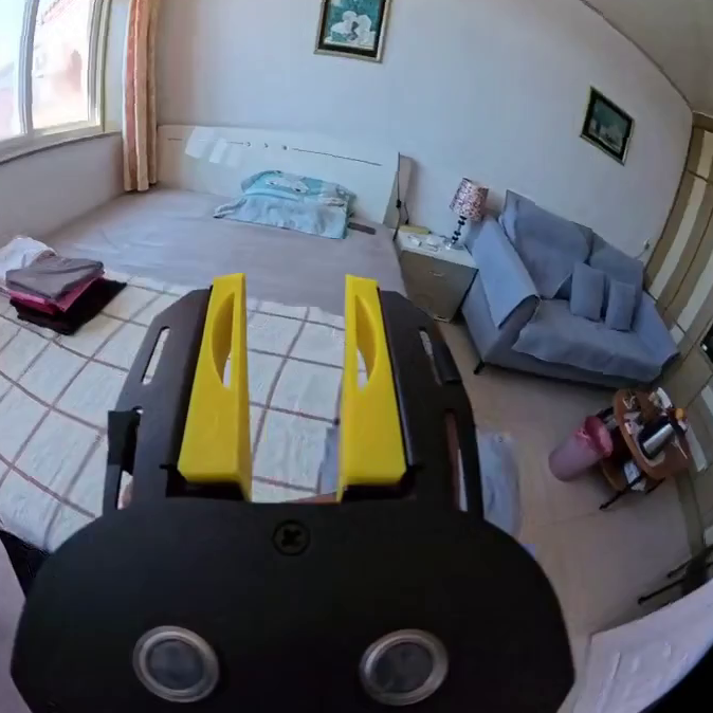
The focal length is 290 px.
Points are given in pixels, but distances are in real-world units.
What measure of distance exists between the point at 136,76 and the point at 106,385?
1943 mm

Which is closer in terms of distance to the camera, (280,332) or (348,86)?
(280,332)

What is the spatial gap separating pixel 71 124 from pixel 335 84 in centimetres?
180.1

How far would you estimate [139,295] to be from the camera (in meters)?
0.88

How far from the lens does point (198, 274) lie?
1076 millimetres

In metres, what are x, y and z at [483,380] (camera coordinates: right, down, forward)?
(0.863, 0.174, 1.939)

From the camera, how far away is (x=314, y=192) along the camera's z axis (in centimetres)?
167.1

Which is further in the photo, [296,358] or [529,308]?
[529,308]

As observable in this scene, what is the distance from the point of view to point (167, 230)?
4.112ft

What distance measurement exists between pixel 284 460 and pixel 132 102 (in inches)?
87.71

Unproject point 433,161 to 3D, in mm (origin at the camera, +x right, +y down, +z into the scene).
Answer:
(602, -1340, 1789)

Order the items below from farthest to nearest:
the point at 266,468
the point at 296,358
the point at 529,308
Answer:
the point at 529,308
the point at 296,358
the point at 266,468

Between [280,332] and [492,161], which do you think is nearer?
[280,332]

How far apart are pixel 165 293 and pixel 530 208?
2409mm

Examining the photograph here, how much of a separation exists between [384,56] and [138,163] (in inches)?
71.96

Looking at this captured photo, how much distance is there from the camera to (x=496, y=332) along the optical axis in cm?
175.4

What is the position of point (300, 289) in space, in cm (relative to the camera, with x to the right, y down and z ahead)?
(-22.8, -27.8, 118.7)

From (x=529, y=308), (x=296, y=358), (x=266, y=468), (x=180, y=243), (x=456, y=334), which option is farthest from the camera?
(x=456, y=334)

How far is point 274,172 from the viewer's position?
5.603 ft

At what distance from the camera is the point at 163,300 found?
899 millimetres

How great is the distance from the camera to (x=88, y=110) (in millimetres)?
941

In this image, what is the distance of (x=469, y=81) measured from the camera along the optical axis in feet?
4.56

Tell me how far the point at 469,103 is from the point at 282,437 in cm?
227.5
